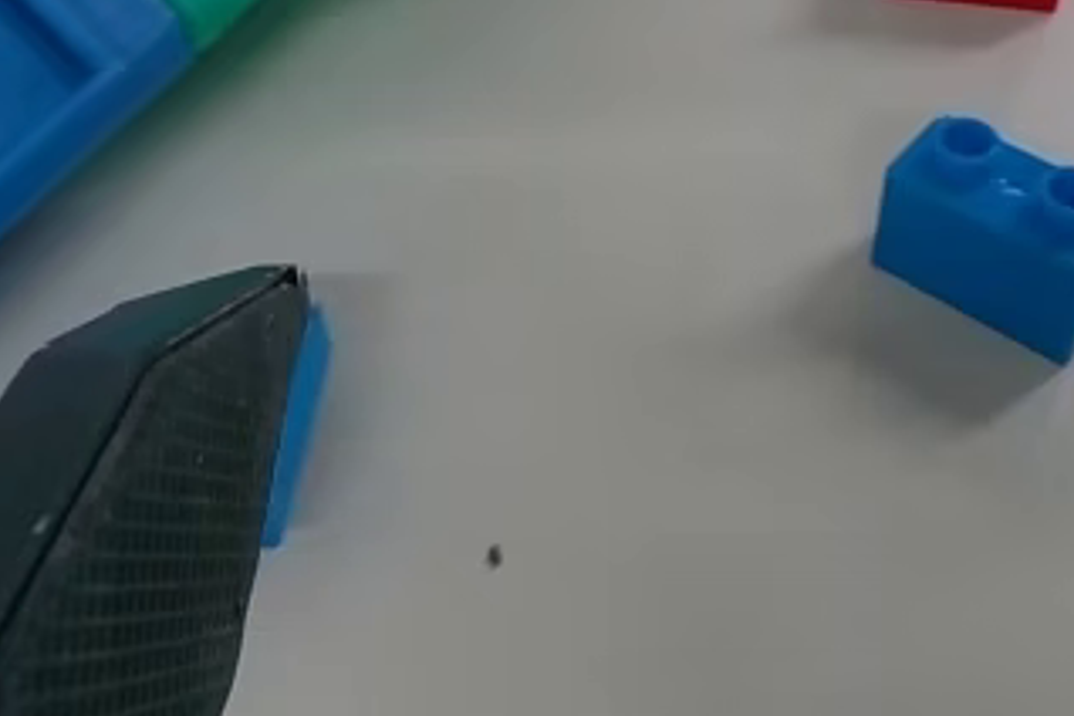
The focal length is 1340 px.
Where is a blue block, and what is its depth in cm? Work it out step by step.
Pixel: (1021, 241)
Edge pixels: (961, 308), (1041, 159)
Size in pixels = √((1041 - 961)² + (308 - 159)²) = 169 px
Physical size ≈ 2.4 cm
Depth = focal length × physical size / size in pixels = 1340 × 2.4 / 169 = 19.0 cm
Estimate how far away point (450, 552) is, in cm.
16.7
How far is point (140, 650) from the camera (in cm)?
7.0
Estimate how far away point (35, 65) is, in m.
0.182
